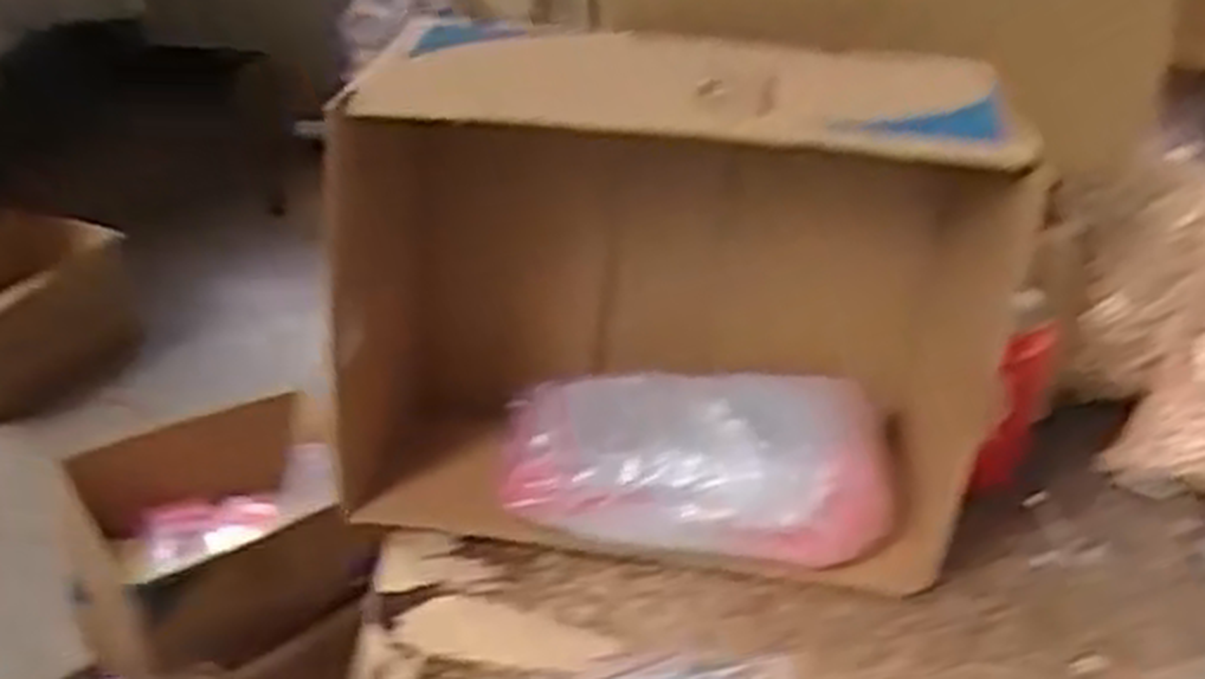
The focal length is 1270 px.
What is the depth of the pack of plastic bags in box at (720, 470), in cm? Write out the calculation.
Endpoints: (501, 455), (888, 480)
True size ≈ 21.1 cm
Size in the image = sqrt((888 - 501)^2 + (480 - 455)^2) = 388 px
Depth = focal length * true size / size in the image = 1270 * 21.1 / 388 = 69.1 cm
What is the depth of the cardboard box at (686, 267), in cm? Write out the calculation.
Endpoints: (329, 235), (1038, 235)
True size ≈ 37.4 cm
Size in the image = 1038 - 329 = 709 px
Depth = focal length * true size / size in the image = 1270 * 37.4 / 709 = 67.0 cm
